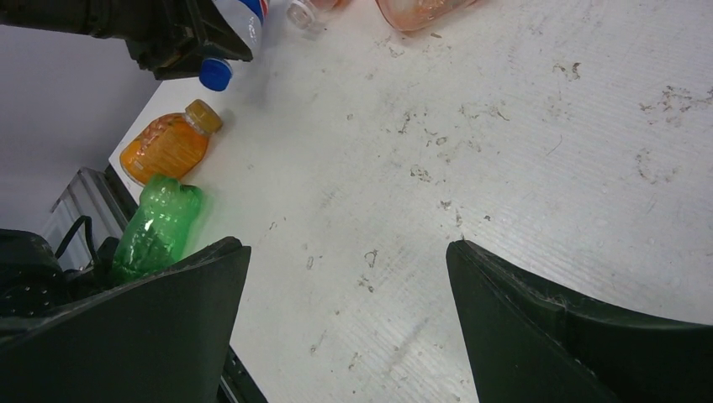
Which edge of the image, right or left, is the gripper closer to than the blue-capped bottle at pixel (219,75) is?
=> Right.
Would a small leftward shift of the gripper, as seen by the wrist camera, take it away from or toward the orange bottle at pixel (164,151)?
=> Toward.
Is a right pan the correct fix for the orange bottle at pixel (164,151) being off-centre?
=> No.
